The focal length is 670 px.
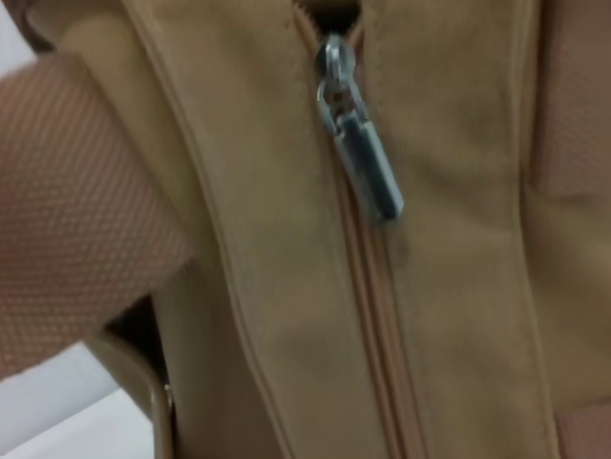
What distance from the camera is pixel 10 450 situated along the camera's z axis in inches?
28.18

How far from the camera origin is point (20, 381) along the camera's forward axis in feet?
2.344

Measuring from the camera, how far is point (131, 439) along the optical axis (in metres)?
0.662

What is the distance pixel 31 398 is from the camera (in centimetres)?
72.0

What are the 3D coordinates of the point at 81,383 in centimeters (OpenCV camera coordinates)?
(-24.7, 17.0, 74.4)

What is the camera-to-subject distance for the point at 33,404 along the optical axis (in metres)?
0.722

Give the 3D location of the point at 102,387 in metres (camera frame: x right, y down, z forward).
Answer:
(-0.227, 0.177, 0.754)

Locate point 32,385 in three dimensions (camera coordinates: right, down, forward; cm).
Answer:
(-29.1, 16.7, 72.0)

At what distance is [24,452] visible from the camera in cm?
71.0

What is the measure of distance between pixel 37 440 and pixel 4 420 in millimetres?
42

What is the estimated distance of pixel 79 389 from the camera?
74.3cm

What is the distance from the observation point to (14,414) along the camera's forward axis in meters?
0.713

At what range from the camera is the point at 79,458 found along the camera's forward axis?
2.184 ft
